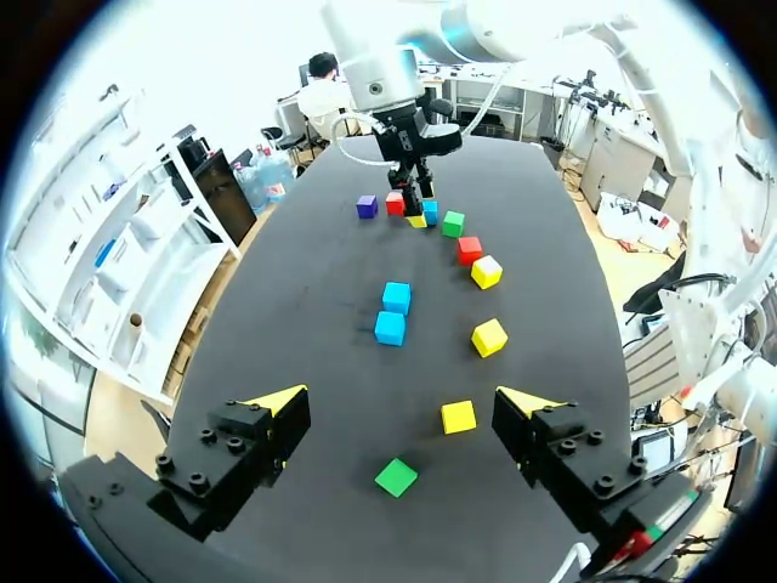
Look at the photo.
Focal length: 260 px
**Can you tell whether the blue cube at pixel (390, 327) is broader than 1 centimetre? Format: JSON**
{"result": true}

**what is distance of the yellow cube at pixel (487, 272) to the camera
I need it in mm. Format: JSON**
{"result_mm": 331}

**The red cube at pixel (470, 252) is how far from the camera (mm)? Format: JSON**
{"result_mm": 358}

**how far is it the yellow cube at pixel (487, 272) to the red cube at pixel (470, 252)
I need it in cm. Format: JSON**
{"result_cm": 4.5}

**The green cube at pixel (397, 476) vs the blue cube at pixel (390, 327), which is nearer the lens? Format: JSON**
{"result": "green cube"}

